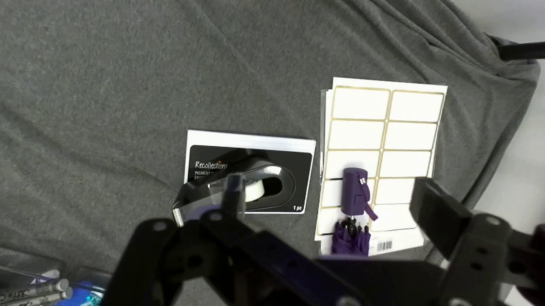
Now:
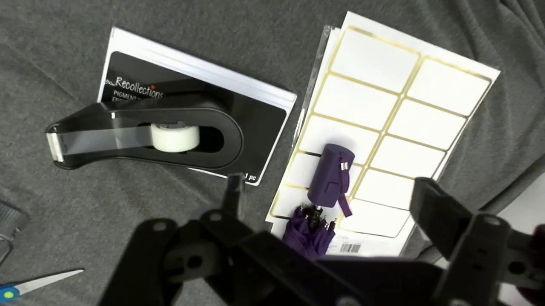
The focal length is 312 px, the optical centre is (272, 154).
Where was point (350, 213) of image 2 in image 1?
[376, 217]
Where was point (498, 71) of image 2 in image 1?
[446, 86]
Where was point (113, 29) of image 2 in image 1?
[188, 131]
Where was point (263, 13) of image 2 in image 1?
[280, 94]
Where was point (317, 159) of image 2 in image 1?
[341, 181]
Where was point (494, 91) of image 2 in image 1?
[448, 100]
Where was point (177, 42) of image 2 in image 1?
[228, 128]
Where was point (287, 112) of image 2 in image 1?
[312, 154]
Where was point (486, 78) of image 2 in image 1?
[439, 93]
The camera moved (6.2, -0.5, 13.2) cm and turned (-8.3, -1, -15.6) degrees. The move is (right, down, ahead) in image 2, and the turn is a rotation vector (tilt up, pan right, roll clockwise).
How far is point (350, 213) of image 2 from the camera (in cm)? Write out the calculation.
In image 1: (376, 217)
Lens distortion: small
Corrected for the turn = (376, 217) rotated by (8.3, 1, 15.6) degrees = (365, 197)
Parallax in y = 197 - 213 = -16 px
Pixels from centre = 197 - 154 = 43 px
Depth = (focal length × move down - pixels from centre × move ahead) / parallax = (312 × (-0.5) - 43 × 13.2) / (-16) = (-156 - 567.6) / (-16) = -723.6 / (-16) = 45.2 cm
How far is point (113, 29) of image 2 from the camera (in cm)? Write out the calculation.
In image 1: (188, 131)
Lens distortion: small
Corrected for the turn = (188, 131) rotated by (8.3, 1, 15.6) degrees = (207, 64)
Parallax in x = 207 - 113 = 94 px
Pixels from centre = 207 - 272 = -65 px
Depth = (focal length × move right - pixels from centre × move ahead) / parallax = (312 × 6.2 - (-65) × 13.2) / 94 = (1934.4 - (-858)) / 94 = 2792.4 / 94 = 29.7 cm
